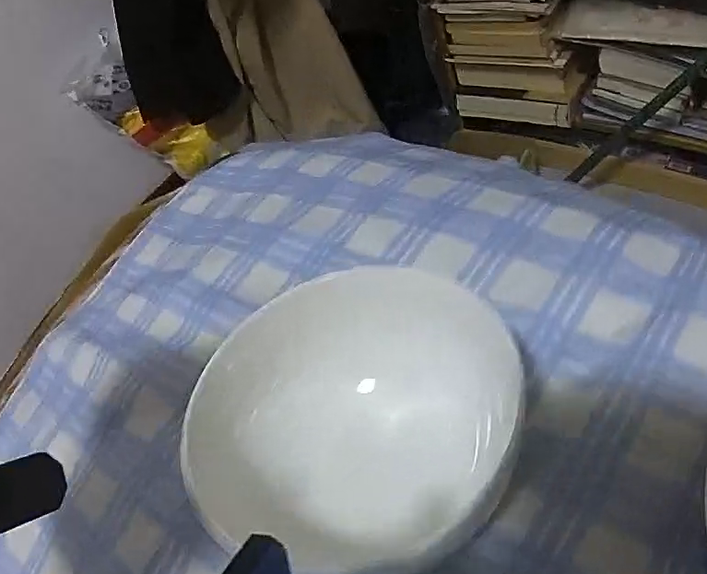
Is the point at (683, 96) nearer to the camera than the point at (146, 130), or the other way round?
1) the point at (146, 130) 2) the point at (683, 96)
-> 2) the point at (683, 96)
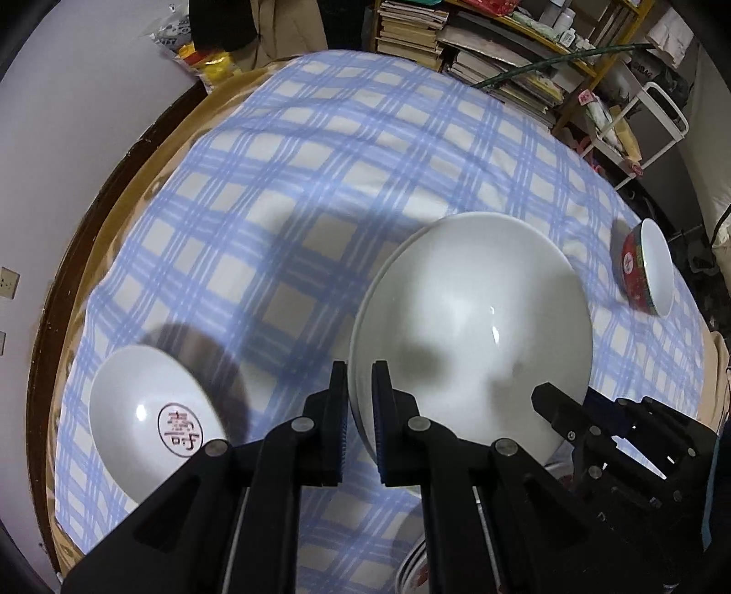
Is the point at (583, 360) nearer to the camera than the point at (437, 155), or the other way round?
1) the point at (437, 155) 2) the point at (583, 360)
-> 2) the point at (583, 360)
